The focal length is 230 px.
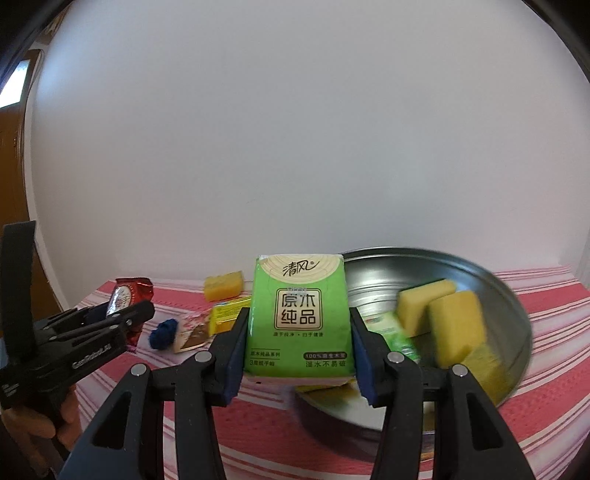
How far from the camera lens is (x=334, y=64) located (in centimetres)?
24.0

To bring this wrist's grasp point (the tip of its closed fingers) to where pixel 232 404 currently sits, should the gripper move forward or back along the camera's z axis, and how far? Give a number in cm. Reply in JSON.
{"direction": "forward", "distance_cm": 4.0}

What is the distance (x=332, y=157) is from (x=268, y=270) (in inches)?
9.48

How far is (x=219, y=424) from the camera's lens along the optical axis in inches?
5.83

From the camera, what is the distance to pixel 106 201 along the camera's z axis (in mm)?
425

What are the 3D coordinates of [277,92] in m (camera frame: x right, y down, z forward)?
(-0.029, -0.237, 0.275)

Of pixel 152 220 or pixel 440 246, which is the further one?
pixel 152 220

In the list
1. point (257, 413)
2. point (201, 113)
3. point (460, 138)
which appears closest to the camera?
point (257, 413)

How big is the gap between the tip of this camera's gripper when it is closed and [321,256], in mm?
37

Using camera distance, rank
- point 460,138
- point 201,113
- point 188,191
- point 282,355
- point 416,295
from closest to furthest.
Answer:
point 282,355, point 416,295, point 460,138, point 201,113, point 188,191

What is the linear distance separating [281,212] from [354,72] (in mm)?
245

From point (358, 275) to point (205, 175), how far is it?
29.5 centimetres

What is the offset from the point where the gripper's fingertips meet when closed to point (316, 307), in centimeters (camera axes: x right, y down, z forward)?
(0.8, -1.0, -2.2)

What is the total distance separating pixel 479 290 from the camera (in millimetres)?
205

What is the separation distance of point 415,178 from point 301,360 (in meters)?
0.302

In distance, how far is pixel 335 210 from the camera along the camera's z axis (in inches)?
13.04

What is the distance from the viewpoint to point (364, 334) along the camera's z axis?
9.2 cm

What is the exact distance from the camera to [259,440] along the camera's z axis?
5.32 inches

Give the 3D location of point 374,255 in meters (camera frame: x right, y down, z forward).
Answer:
(0.101, 0.003, 0.291)

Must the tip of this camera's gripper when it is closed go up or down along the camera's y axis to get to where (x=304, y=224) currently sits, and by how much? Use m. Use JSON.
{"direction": "up", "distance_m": 0.081}

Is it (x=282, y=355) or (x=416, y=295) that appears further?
(x=416, y=295)

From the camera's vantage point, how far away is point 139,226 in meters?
0.425

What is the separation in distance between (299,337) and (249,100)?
1.112ft

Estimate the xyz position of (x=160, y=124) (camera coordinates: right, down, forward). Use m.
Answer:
(-0.263, -0.245, 0.325)

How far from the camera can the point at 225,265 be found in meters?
0.408

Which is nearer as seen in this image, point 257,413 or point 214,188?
point 257,413

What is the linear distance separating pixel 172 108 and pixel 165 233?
0.834 ft
